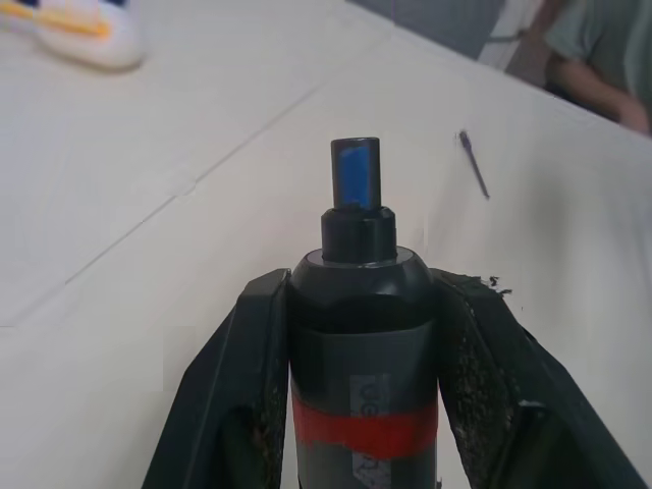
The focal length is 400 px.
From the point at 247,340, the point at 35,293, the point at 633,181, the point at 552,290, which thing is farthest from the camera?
the point at 633,181

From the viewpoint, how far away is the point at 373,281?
0.262 feet

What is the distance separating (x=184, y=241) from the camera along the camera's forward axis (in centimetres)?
24.9

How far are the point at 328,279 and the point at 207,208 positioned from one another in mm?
208

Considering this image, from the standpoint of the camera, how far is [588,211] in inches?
14.92

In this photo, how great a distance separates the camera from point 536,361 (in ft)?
0.21

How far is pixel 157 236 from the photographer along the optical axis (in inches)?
9.70

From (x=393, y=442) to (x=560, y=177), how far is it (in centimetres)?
40.9

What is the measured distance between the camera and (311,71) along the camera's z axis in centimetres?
42.8

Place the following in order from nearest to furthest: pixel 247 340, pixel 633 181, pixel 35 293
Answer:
pixel 247 340, pixel 35 293, pixel 633 181

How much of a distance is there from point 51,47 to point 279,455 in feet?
1.25

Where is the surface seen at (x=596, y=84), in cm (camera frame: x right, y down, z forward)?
(58.6, -36.5, 87.8)

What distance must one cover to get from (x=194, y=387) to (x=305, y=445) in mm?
39

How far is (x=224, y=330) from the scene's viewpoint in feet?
0.24

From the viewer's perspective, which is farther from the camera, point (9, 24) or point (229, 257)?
point (9, 24)

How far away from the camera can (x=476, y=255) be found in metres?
0.30

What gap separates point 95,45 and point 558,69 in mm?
939

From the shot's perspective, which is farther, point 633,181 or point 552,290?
point 633,181

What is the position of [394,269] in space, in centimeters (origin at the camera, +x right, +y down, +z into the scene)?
(1.3, 0.4, 8.2)

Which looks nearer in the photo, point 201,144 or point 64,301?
point 64,301

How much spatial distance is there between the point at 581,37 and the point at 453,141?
72.4 centimetres

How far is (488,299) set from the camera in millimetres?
76

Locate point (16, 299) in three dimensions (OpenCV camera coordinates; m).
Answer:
(-0.160, 0.025, 0.202)
